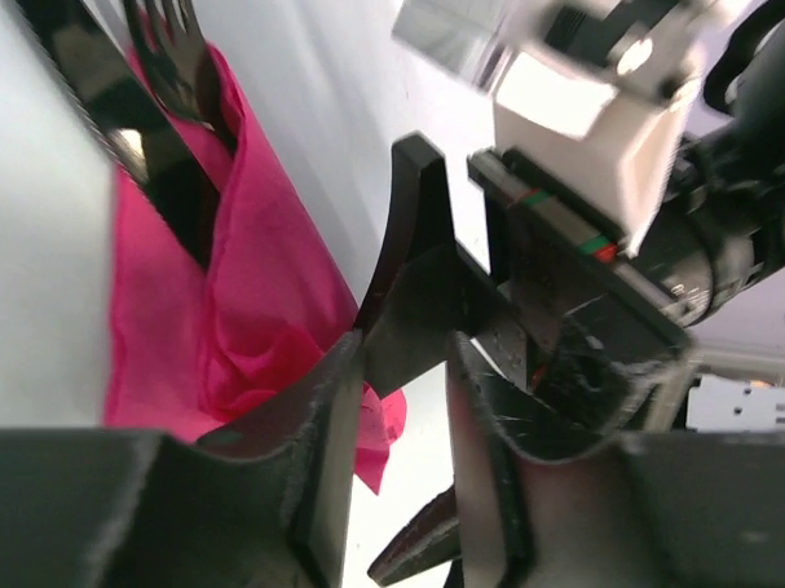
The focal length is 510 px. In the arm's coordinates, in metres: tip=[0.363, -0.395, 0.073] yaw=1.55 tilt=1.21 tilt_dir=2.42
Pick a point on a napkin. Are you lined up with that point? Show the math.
Napkin: pixel (269, 304)
Spot straight below the gripper: (401, 341)
Error right in the picture ~ 0.005 m (measured in the arm's xy plane; from this camera angle, the point appears left of the landing spot)
Error up in the picture ~ 0.007 m
Picture right, in the arm's axes = (cos(yaw), sin(yaw)) = (cos(1.55), sin(1.55)) = (0.021, 1.000)
Picture up, in the arm's axes = (-sin(yaw), cos(yaw)) = (-1.000, 0.021)
Move = error right * picture right + error up * picture up = 0.005 * (0.021, 1.000) + 0.007 * (-1.000, 0.021) = (-0.007, 0.005) m
Goal = tip + move = (0.363, -0.395) + (-0.007, 0.005) = (0.356, -0.390) m
Length of the move = sqrt((-0.007)**2 + 0.005**2) = 0.009 m
Lined up (within 0.02 m)? 0.009 < 0.02, so yes
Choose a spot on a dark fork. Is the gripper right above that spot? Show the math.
Dark fork: pixel (170, 45)
Spot straight below the gripper: (401, 341)
Error right in the picture ~ -0.033 m
Error up in the picture ~ 0.086 m
Picture right, in the arm's axes = (cos(yaw), sin(yaw)) = (cos(1.55), sin(1.55)) = (0.021, 1.000)
Picture up, in the arm's axes = (-sin(yaw), cos(yaw)) = (-1.000, 0.021)
Move = error right * picture right + error up * picture up = -0.033 * (0.021, 1.000) + 0.086 * (-1.000, 0.021) = (-0.087, -0.031) m
Goal = tip + move = (0.363, -0.395) + (-0.087, -0.031) = (0.276, -0.426) m
Length of the move = sqrt((-0.087)**2 + (-0.031)**2) = 0.092 m
Lined up (within 0.02 m)? 0.092 >= 0.02, so no
